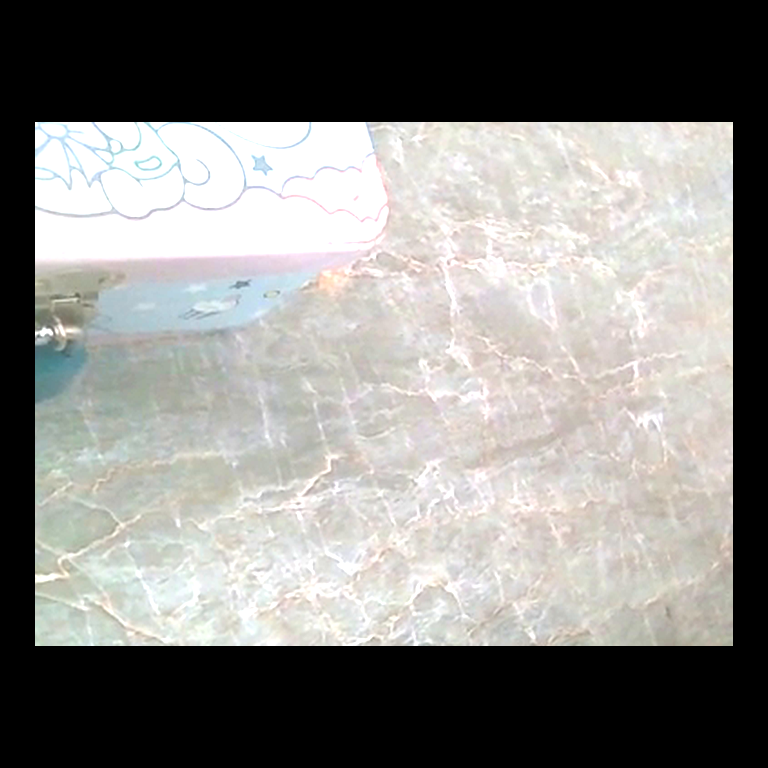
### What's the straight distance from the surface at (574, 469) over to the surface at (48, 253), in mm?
258 millimetres

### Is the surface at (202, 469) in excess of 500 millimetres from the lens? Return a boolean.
false

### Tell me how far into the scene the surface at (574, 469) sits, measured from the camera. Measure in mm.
337 millimetres

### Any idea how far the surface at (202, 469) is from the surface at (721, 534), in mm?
313 millimetres

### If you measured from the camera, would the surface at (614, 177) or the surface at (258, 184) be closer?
the surface at (258, 184)

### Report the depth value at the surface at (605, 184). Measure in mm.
422 millimetres

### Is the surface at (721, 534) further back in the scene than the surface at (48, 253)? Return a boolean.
true

